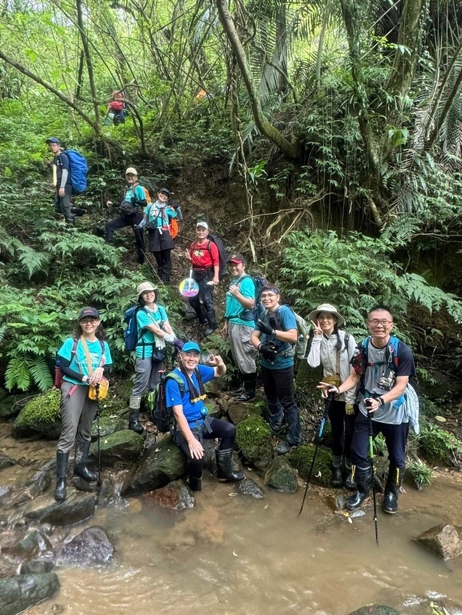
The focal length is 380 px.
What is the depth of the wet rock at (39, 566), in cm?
368.9
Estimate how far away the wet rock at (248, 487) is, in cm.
497.3
